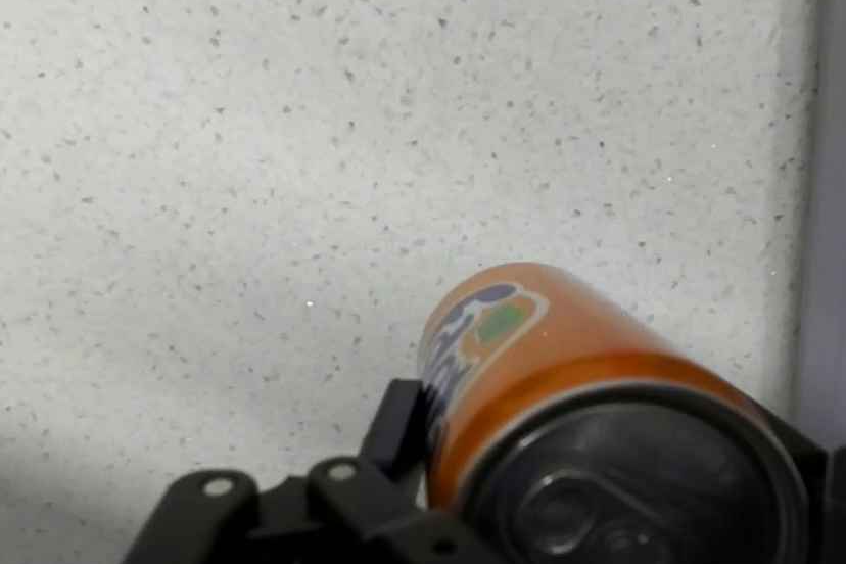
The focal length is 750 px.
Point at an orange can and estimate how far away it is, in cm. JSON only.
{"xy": [610, 464], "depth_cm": 12.1}
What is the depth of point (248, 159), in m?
0.25
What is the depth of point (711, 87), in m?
0.23
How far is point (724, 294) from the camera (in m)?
0.26
